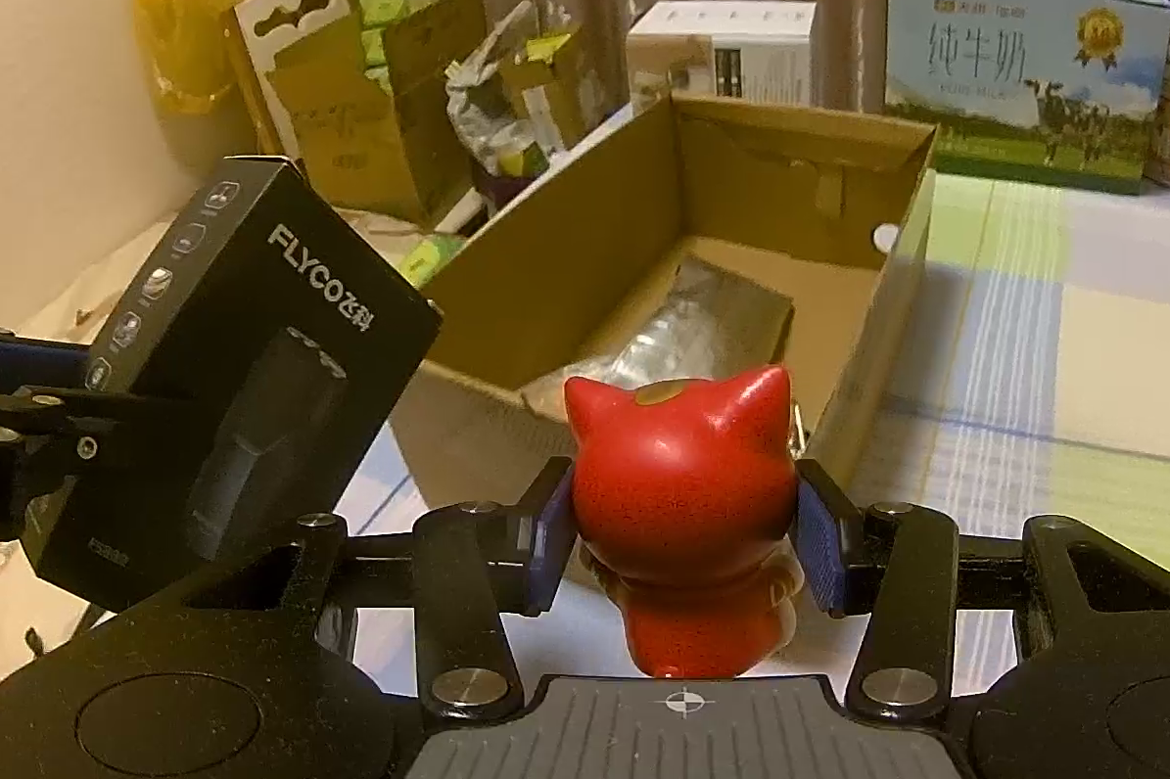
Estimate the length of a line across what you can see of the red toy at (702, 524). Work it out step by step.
Real span ≈ 3.6 cm
Opposite edges: (580, 531), (791, 519)
Span in the image = √((791 − 580)² + (531 − 519)²) = 211 px
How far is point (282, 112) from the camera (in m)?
1.266
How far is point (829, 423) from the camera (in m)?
0.275
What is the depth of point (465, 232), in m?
1.363
